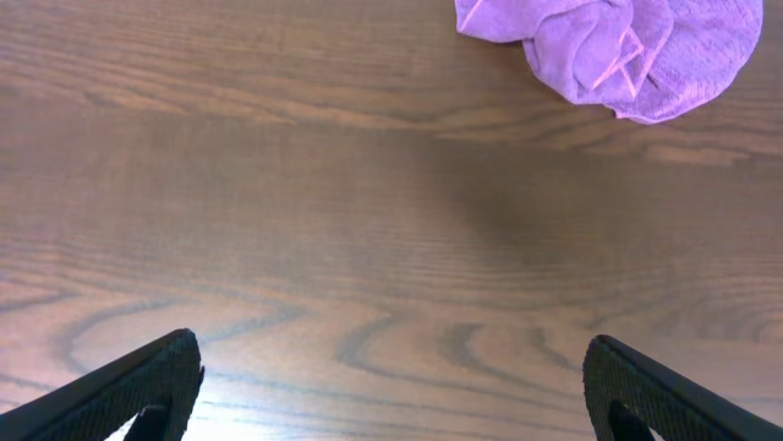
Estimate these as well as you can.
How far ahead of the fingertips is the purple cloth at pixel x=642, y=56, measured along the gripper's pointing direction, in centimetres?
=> About 36.2 cm.
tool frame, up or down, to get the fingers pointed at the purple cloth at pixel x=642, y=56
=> For pointing at the purple cloth at pixel x=642, y=56, the required vertical shift in the gripper's own frame is up.
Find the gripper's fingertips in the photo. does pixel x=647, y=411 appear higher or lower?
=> In the photo, pixel x=647, y=411 appears lower than the gripper's fingertips.
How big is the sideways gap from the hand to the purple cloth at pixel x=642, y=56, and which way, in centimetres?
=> For the purple cloth at pixel x=642, y=56: 25.6 cm right.
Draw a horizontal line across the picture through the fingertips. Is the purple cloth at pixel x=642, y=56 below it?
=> No.
